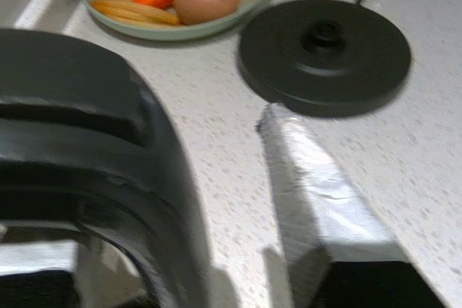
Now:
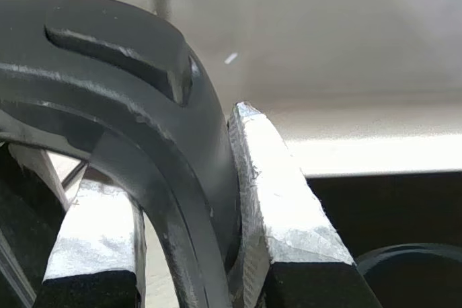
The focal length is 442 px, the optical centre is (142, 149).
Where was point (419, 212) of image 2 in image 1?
out of view
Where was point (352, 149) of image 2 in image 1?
out of view
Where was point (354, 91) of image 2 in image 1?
out of view
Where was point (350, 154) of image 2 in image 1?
out of view
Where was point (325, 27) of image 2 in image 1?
out of view
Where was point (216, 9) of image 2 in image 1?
out of view
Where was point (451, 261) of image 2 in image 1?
out of view
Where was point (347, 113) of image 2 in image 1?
out of view
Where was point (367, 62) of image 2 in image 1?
out of view
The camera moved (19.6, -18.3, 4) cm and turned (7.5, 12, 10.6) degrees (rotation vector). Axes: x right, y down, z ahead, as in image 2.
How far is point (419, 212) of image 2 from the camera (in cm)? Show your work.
Match in image 1: out of view, so can't triangulate
Depth by eye ≈ 41.4 cm
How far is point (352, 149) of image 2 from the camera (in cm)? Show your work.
Match in image 1: out of view, so can't triangulate
Depth by eye ≈ 47.3 cm
